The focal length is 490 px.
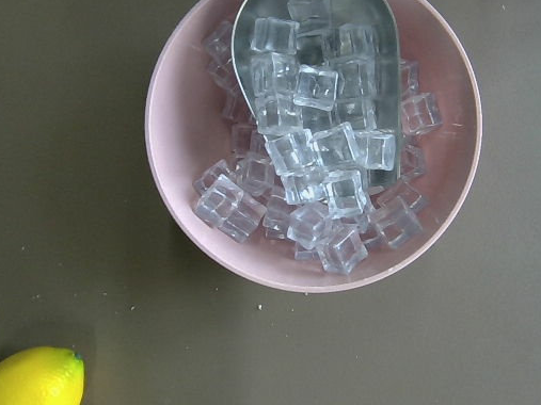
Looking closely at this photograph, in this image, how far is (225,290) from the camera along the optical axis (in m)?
0.390

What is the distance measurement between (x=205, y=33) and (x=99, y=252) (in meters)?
0.190

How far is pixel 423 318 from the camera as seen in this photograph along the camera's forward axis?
383 mm

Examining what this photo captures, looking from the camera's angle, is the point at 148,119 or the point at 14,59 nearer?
the point at 148,119

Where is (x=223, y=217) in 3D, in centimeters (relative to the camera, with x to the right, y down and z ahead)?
(-3.0, 1.0, 32.4)

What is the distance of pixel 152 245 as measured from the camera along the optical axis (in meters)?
0.392

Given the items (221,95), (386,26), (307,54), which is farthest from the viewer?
(221,95)

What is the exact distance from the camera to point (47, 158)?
396 mm

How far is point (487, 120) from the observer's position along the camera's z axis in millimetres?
379

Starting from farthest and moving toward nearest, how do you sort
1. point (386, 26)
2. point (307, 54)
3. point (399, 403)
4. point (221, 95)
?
point (399, 403)
point (221, 95)
point (307, 54)
point (386, 26)

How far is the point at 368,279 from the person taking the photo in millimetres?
289

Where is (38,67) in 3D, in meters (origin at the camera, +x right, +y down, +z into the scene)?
(-0.183, -0.107, 0.396)

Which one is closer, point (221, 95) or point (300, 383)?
point (221, 95)

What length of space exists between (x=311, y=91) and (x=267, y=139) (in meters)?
0.040

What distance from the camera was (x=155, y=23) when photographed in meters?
0.392

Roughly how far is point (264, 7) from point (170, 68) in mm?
68

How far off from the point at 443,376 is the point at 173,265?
22.7cm

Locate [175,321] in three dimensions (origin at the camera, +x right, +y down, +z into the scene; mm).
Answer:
(-73, 92, 392)

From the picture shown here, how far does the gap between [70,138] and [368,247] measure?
0.247 m

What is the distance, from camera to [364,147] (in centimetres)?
29.5

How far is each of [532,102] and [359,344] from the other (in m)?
0.235

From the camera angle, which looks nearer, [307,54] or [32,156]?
[307,54]

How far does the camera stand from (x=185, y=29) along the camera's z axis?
29.5 cm
